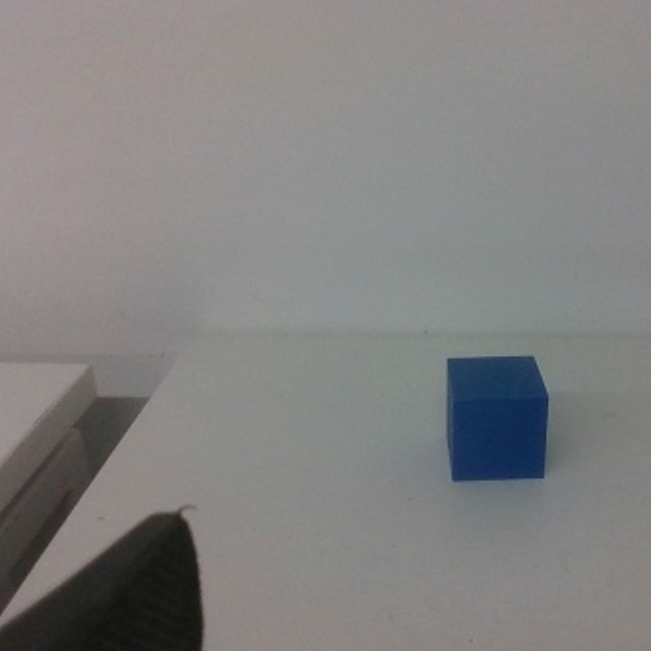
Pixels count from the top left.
width check, the blue cube vs 70 millimetres: is it wider
no

What's the camera depth reading for the blue cube? Give it in millimeters. Leave out the unit.
443

